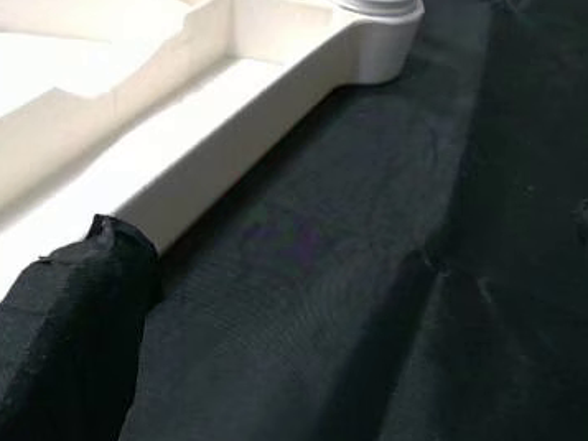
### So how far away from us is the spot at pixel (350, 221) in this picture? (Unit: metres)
Around 0.231 m.

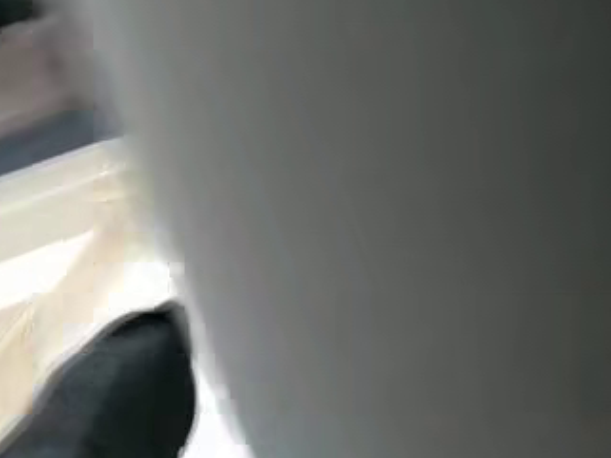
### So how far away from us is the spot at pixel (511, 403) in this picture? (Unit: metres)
Around 0.052 m.

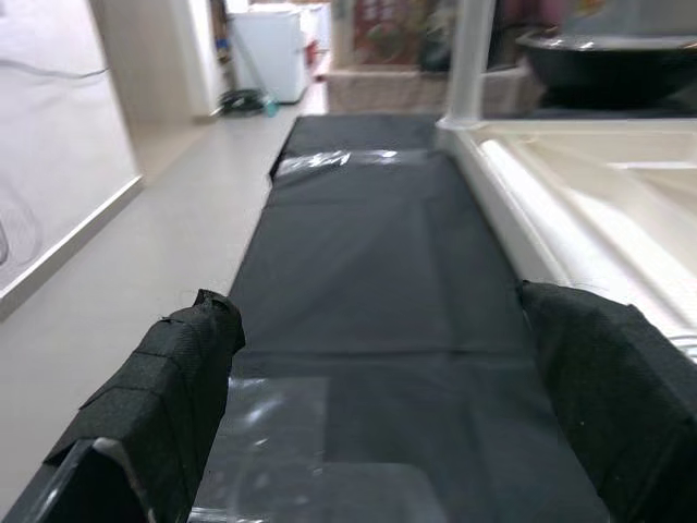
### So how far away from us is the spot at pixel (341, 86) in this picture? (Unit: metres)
Around 1.059 m.

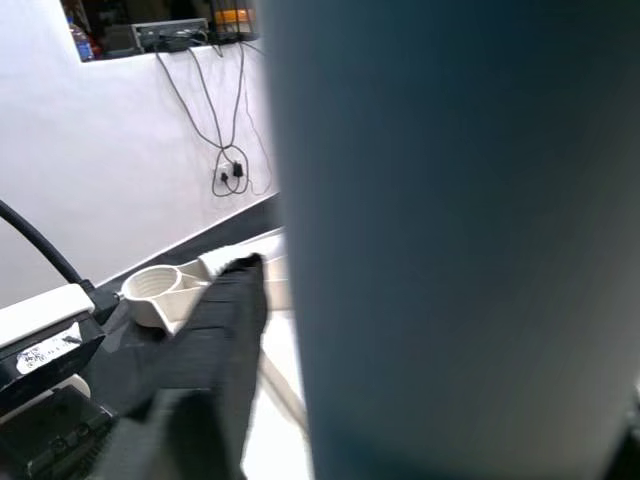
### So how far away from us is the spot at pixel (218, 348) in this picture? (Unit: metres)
Around 0.068 m.

